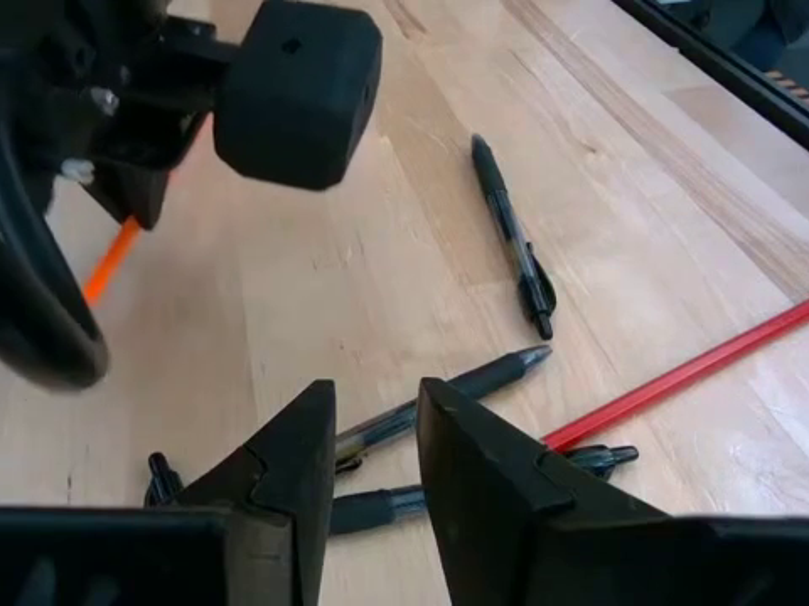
Of two statements, 'the black pen @ (535, 287) is left of the centre' and 'the black pen @ (535, 287) is right of the centre', which is false, the first or the second?
the first
If the aim is to nudge the red pencil @ (700, 367) so it ends up further from the black pen @ (535, 287), should the gripper contact the red pencil @ (700, 367) on its right or left side from the camera's perspective?
left
Cutting the print down the middle and keeping only the left piece, would you still have most of the red pencil @ (700, 367)?
no
